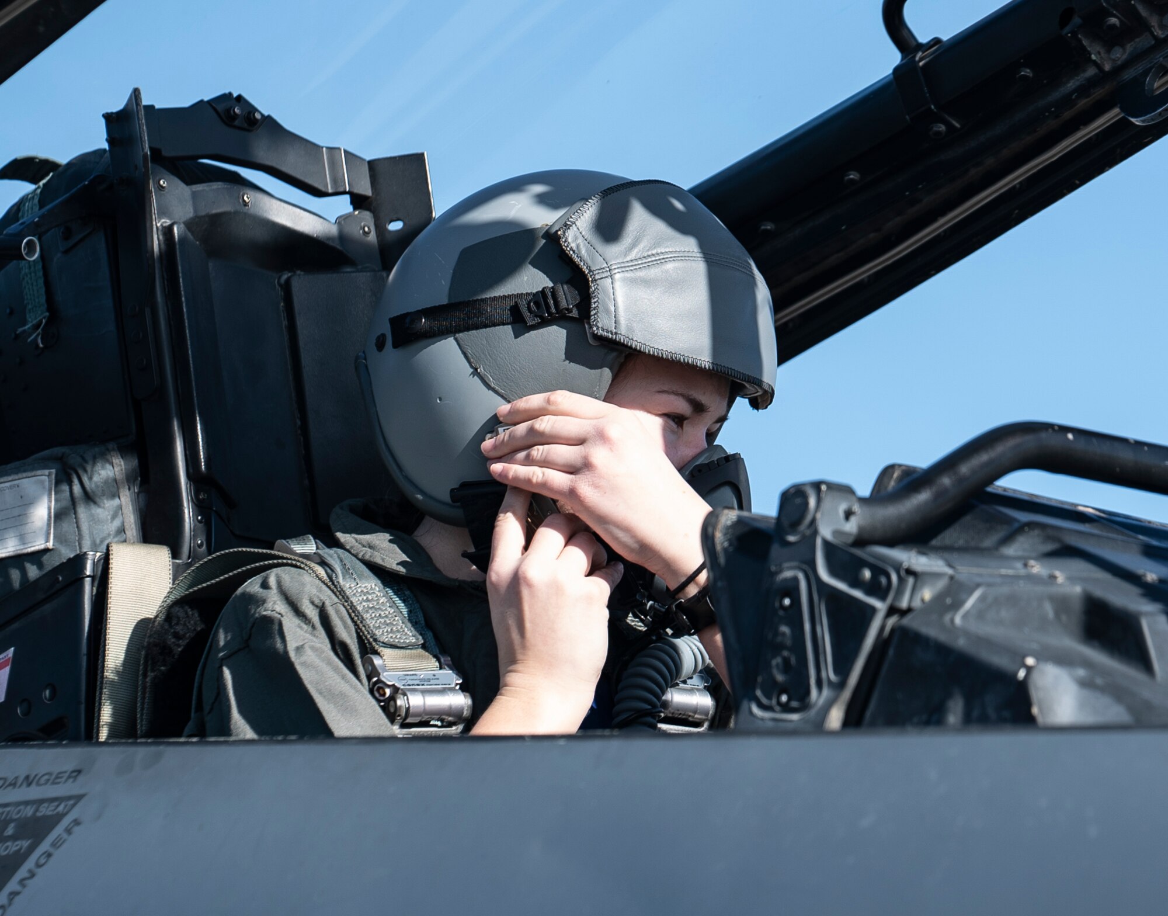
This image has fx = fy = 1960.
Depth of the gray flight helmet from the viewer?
151 cm or so.

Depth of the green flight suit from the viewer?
136 cm or so.

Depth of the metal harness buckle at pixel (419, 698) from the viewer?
134 cm or so.

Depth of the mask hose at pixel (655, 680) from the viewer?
152 cm or so.

